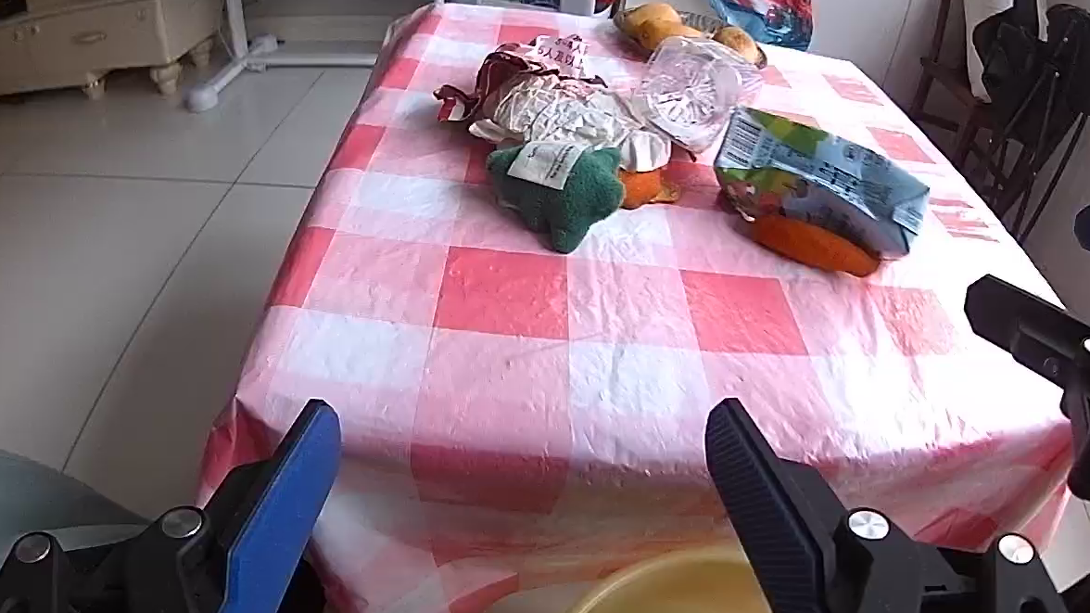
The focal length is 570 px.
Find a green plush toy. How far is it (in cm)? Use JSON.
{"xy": [592, 193], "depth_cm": 27.3}
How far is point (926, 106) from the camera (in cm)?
129.8
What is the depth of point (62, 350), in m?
0.675
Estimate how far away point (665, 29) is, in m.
0.465
